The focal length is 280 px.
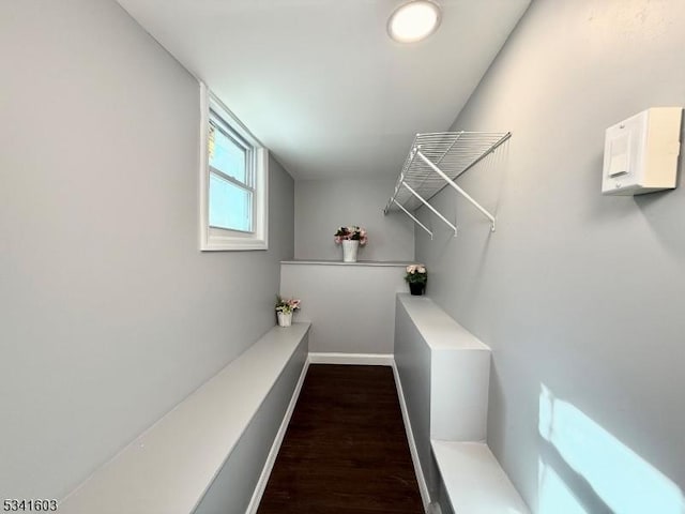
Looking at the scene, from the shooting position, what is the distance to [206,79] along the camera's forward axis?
1524mm

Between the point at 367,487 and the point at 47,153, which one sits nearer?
the point at 47,153

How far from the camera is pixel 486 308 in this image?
133 cm

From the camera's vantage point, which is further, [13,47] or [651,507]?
[13,47]

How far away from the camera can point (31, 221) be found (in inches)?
30.6

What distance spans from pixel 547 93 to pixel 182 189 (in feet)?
5.11

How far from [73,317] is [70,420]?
1.06ft

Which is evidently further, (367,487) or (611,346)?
(367,487)

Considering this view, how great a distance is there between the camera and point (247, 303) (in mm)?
2232

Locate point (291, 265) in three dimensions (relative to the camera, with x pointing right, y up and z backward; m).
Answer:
(-0.58, -0.09, -3.20)

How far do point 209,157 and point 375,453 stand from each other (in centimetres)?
214

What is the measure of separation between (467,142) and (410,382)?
1.57 m

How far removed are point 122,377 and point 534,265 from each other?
61.7 inches

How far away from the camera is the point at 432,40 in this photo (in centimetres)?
118

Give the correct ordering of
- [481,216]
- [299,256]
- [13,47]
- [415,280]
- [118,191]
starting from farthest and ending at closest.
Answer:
[299,256], [415,280], [481,216], [118,191], [13,47]

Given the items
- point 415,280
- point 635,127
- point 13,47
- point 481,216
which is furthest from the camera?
point 415,280

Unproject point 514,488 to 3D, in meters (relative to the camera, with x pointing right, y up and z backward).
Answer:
(0.64, -0.86, -1.04)

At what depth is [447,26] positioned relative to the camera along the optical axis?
1106 mm

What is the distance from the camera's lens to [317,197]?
3.74 meters

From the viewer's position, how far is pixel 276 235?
2969 mm

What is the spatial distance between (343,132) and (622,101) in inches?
69.8

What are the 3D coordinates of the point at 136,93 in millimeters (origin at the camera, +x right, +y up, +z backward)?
(-832, 659, -1126)

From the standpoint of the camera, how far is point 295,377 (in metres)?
2.49
